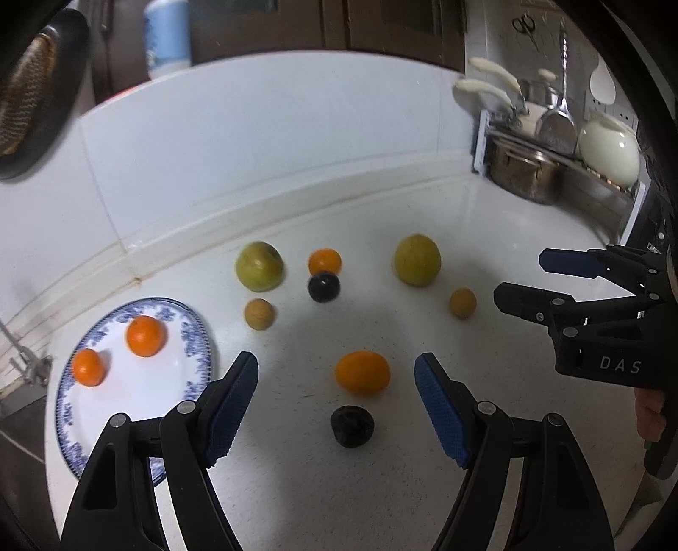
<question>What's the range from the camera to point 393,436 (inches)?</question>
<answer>6.0</answer>
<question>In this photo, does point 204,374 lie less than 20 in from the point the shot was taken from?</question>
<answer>yes</answer>
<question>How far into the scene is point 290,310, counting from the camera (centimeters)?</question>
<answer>24.2</answer>
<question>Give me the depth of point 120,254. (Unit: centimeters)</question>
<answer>26.5</answer>
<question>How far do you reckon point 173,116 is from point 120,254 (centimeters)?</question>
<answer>19.4</answer>
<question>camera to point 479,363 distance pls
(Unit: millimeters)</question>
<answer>186</answer>
